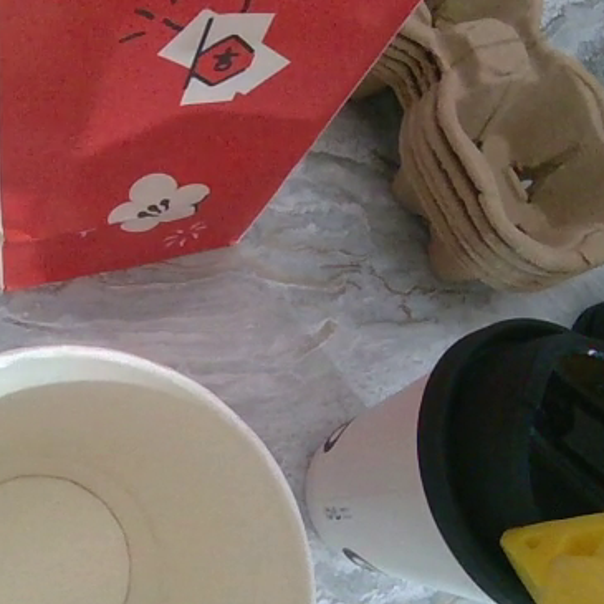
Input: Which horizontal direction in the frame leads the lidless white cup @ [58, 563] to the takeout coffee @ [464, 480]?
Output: right
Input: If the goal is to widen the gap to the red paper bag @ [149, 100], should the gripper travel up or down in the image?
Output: down
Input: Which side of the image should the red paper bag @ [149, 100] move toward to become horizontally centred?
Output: right
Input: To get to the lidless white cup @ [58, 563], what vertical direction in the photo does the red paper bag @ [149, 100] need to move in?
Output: down
